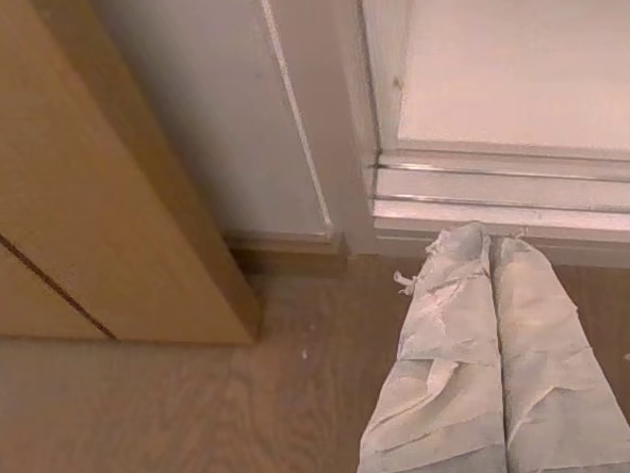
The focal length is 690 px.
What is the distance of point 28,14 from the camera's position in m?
0.36

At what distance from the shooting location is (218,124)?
615mm

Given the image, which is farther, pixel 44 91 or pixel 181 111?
pixel 181 111

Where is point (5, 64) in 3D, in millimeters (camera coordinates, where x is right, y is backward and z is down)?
(-162, -400, -91)

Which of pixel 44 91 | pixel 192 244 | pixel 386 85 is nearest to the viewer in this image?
pixel 44 91

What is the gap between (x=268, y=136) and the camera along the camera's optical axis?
0.62 meters

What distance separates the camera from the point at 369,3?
24.70 inches

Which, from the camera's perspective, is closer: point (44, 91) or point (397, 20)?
point (44, 91)

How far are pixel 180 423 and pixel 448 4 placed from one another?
0.61 m

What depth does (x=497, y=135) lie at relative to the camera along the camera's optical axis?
2.563 feet

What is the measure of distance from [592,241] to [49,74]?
0.57m

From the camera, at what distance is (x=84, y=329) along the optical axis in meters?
0.76

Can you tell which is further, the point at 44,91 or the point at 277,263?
the point at 277,263

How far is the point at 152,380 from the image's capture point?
0.78 m

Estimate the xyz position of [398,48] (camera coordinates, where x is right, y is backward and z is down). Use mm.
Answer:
(97, -780, -211)

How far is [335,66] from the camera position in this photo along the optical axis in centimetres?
54.5

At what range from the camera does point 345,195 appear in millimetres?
711

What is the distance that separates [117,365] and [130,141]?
1.317ft

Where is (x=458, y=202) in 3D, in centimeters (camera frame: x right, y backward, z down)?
(16.2, -75.6, -3.7)

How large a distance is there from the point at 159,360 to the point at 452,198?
0.37m

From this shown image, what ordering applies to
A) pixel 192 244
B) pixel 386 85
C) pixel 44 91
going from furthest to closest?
pixel 386 85, pixel 192 244, pixel 44 91

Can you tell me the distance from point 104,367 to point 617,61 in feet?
2.30

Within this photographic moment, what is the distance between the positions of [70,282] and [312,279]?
26.7 centimetres
